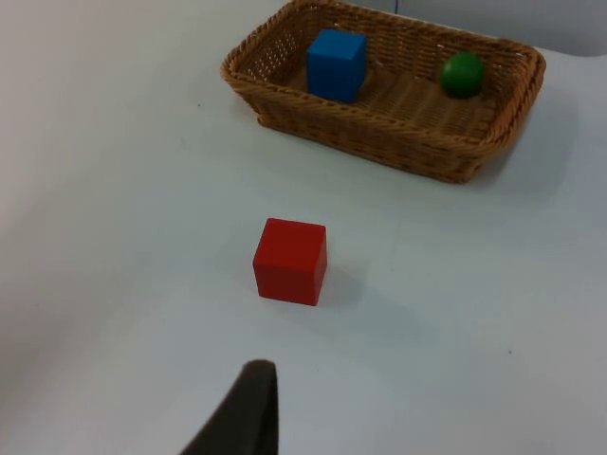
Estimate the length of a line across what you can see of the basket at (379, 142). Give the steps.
Actual size ≈ 29.9 cm
Edge pixels: (233, 50), (523, 122)
Apparent size = √((523 - 233)² + (122 - 50)²) = 299 px
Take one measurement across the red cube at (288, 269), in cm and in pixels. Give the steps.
Actual size ≈ 6.6 cm
Edge pixels: (283, 301), (296, 222)
Apparent size = √((296 - 283)² + (301 - 222)²) = 80 px
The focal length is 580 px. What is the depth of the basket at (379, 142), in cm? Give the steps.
Depth = focal length × actual size / apparent size = 580 × 29.9 / 299 = 58.0 cm
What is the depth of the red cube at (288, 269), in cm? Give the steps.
Depth = focal length × actual size / apparent size = 580 × 6.6 / 80 = 47.9 cm
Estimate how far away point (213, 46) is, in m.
0.738
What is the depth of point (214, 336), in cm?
45.9
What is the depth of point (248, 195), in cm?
56.1
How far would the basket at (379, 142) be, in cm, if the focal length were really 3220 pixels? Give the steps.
Depth = focal length × actual size / apparent size = 3220 × 29.9 / 299 = 322.0 cm
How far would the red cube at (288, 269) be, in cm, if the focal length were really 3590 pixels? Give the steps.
Depth = focal length × actual size / apparent size = 3590 × 6.6 / 80 = 296.2 cm
